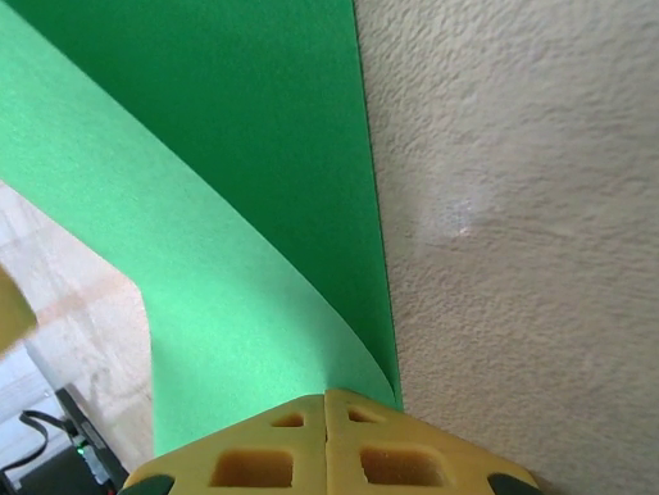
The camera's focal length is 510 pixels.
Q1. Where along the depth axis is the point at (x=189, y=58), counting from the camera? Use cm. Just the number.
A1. 5.9

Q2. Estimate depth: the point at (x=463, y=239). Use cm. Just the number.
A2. 5.5

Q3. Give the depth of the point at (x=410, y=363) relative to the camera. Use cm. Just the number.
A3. 7.2

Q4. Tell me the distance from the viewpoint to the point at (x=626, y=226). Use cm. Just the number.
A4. 4.2

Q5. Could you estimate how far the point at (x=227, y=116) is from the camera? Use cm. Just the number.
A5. 6.3

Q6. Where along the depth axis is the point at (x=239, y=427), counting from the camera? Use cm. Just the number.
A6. 7.7

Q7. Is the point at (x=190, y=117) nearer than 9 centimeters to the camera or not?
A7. yes

